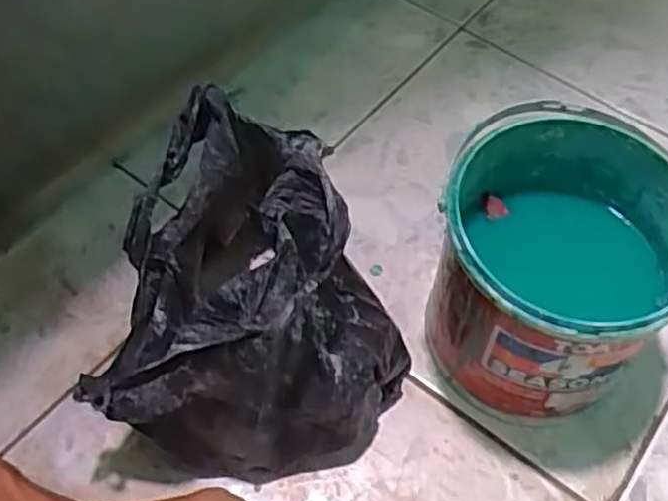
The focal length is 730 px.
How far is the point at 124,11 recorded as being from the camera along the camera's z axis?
66.7 cm

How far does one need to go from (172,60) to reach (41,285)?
0.841 ft

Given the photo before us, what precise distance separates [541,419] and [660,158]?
23.4 centimetres

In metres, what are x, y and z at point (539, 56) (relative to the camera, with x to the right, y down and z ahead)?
(0.248, -0.234, 0.860)

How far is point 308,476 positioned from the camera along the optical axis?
59.1cm

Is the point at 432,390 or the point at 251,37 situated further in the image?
the point at 251,37

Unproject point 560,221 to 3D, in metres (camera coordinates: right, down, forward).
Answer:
(0.190, -0.024, 0.602)

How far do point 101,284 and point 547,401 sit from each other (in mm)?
407

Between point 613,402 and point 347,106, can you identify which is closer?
point 613,402

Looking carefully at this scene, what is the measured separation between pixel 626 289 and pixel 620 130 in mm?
133

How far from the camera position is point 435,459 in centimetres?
59.4

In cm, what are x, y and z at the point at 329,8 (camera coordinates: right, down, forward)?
(-0.6, -31.1, 93.0)

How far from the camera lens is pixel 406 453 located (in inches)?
23.49

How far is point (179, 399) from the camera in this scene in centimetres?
51.2

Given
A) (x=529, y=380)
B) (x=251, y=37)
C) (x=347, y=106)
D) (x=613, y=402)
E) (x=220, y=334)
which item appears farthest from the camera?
(x=347, y=106)

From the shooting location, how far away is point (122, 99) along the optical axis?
742 millimetres

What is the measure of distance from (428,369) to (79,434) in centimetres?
29.4

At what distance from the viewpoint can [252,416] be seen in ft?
1.719

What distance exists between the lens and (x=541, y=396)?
22.05 inches

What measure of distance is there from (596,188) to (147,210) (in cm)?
36.3

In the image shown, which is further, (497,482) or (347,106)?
(347,106)

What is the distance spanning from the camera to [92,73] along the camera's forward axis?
0.689 metres

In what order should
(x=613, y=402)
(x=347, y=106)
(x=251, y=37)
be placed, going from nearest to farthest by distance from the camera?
(x=613, y=402)
(x=251, y=37)
(x=347, y=106)
